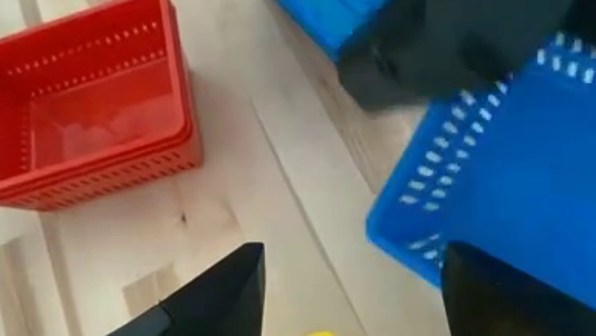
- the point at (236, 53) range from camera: 40.0 cm
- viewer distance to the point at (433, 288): 29.8 cm
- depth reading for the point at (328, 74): 37.3 cm
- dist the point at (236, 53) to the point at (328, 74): 7.9 cm
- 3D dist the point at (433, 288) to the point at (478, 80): 21.5 cm
